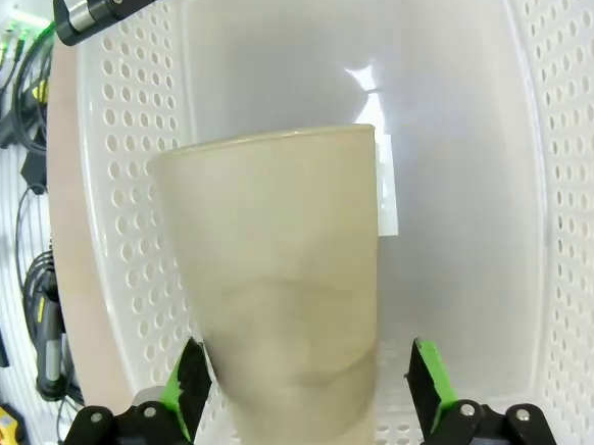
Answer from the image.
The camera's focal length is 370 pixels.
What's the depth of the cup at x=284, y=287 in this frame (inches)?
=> 4.3 inches
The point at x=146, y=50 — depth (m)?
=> 0.170 metres
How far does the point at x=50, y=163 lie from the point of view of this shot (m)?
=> 0.256 metres
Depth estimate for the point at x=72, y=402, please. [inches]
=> 18.0 inches
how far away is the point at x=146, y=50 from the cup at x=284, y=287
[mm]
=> 146 millimetres
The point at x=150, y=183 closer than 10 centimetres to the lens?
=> No
